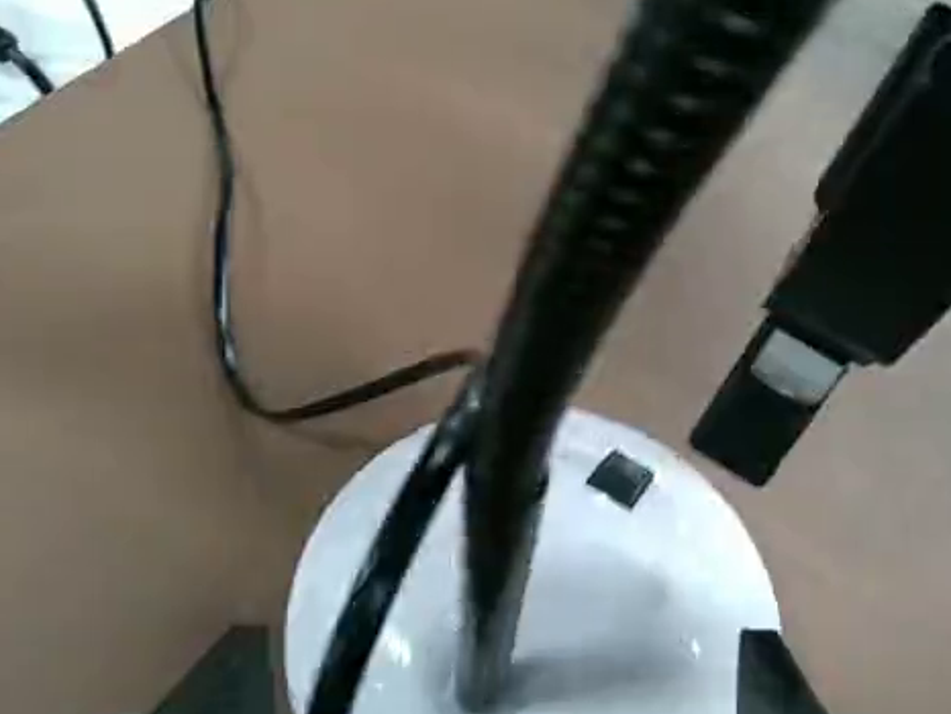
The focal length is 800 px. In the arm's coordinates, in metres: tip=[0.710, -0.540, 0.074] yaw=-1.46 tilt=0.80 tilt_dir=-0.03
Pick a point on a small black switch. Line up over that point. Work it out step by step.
Small black switch: pixel (619, 476)
Spot straight below the gripper: (510, 641)
Gap right in the picture ≈ 0.037 m
Gap up in the picture ≈ 0.077 m
Picture right, in the arm's axes = (cos(yaw), sin(yaw)) = (cos(-1.46), sin(-1.46)) = (0.111, -0.994)
Picture up, in the arm's axes = (-sin(yaw), cos(yaw)) = (0.994, 0.111)
Move = gap right × picture right + gap up × picture up = 0.037 × (0.111, -0.994) + 0.077 × (0.994, 0.111) = (0.081, -0.028) m
Goal = tip + move = (0.710, -0.540) + (0.081, -0.028) = (0.791, -0.568) m
Distance to move = √(0.081² + (-0.028)²) = 0.086 m
Lined up already (within 0.02 m)? 0.086 ≥ 0.02, so no
